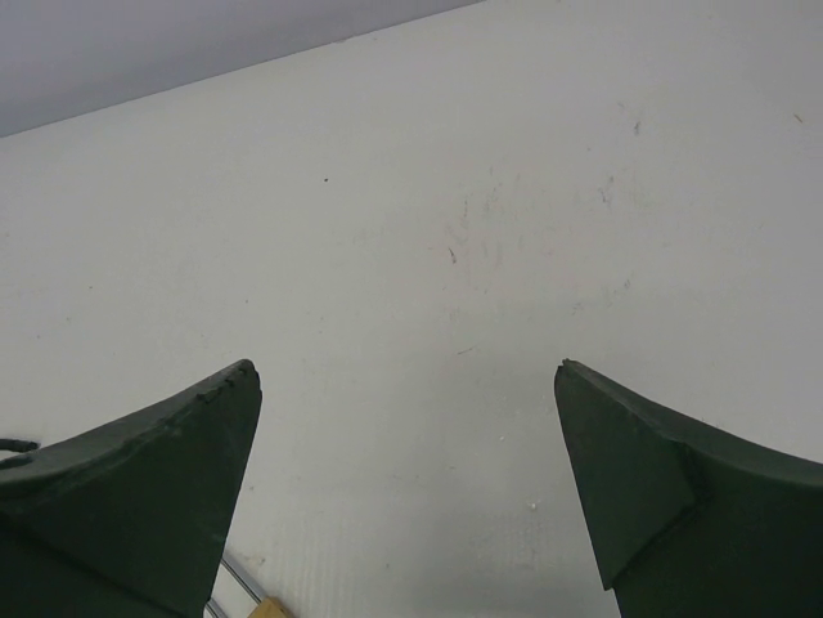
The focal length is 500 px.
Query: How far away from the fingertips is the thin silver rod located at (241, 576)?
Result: That's about 18.4 centimeters.
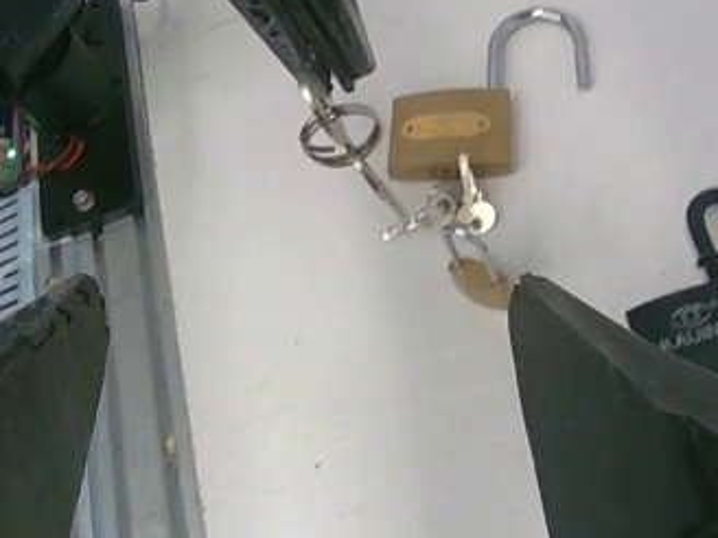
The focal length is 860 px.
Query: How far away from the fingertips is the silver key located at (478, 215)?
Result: That's about 31.3 centimeters.
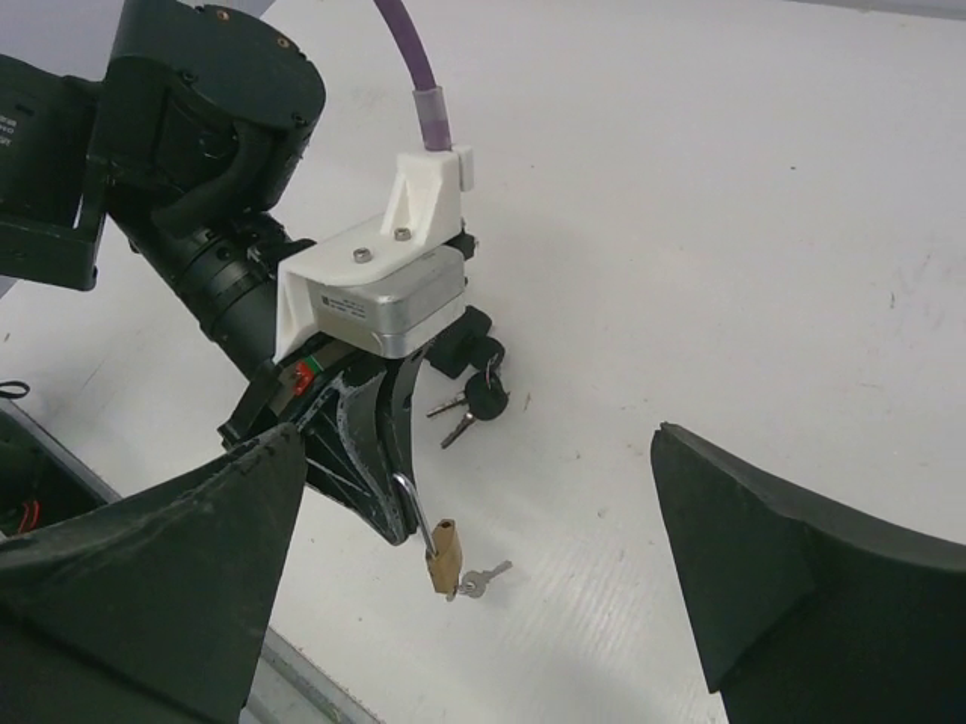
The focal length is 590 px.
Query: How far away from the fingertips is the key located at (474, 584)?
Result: That's about 26.9 centimeters.
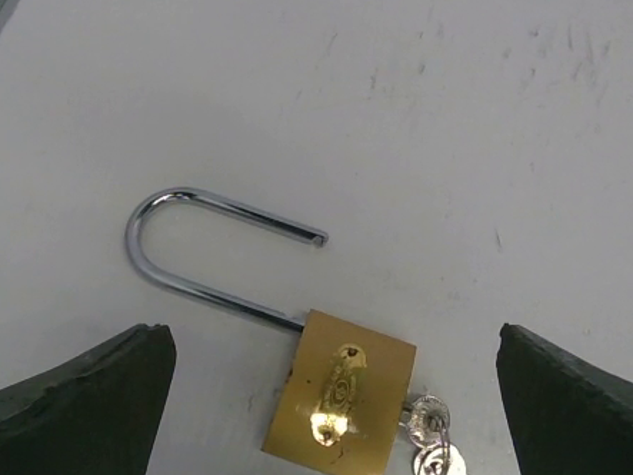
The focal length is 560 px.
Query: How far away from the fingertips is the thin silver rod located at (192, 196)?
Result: That's about 11.5 centimeters.
